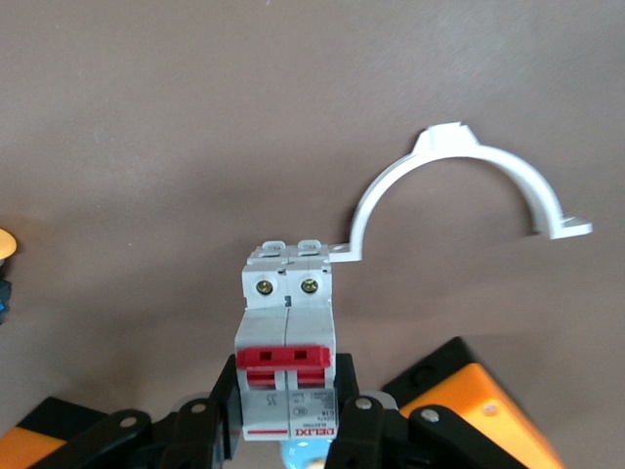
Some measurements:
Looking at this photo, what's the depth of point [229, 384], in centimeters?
13.3 centimeters

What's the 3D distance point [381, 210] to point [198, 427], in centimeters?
16.7 centimeters

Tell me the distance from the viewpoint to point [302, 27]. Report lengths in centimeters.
21.3 centimeters

